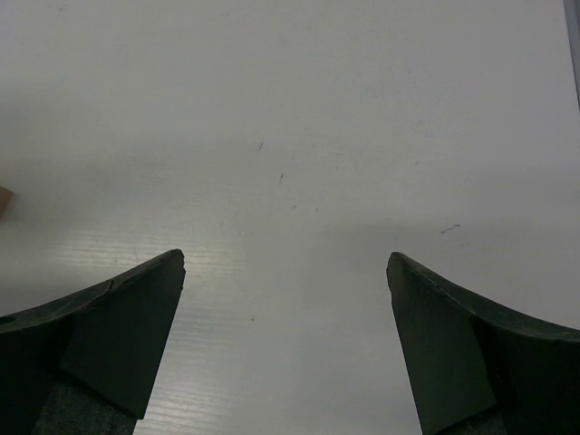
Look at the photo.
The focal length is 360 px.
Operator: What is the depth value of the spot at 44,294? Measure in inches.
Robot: The spot at 44,294 sits about 11.7 in away.
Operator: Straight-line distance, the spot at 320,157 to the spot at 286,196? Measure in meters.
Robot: Best guess: 0.047 m.
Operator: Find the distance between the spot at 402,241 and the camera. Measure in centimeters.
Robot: Depth: 29.4 cm.
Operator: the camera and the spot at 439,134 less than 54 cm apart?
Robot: Yes
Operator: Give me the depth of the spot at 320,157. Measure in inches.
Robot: Approximately 12.5 in.
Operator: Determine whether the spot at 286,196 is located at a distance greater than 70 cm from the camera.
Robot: No
